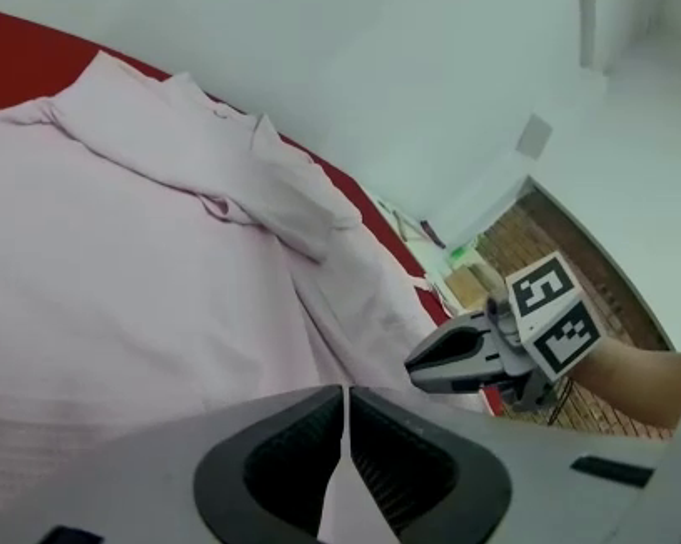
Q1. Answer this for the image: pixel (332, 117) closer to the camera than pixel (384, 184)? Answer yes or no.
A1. Yes

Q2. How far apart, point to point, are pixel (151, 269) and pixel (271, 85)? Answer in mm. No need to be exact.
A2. 588mm

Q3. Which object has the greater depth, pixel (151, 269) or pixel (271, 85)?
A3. Pixel (271, 85)

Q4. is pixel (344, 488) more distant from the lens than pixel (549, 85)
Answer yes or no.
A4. No

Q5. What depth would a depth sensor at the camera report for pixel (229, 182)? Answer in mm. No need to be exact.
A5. 242mm

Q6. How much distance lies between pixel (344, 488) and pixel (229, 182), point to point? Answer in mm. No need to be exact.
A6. 284mm

